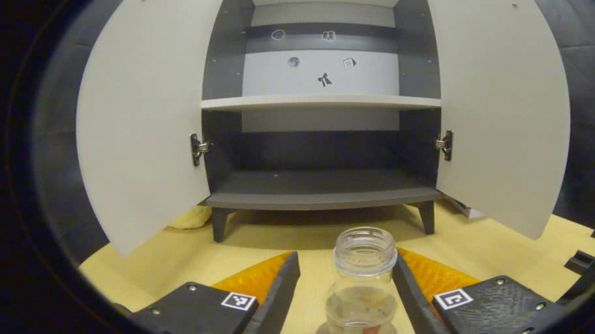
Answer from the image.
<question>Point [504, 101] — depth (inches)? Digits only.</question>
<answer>6.3</answer>
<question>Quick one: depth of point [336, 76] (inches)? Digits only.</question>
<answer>22.9</answer>
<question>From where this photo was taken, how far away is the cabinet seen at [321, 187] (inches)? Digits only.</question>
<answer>18.2</answer>
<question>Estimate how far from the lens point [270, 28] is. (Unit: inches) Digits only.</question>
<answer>21.9</answer>
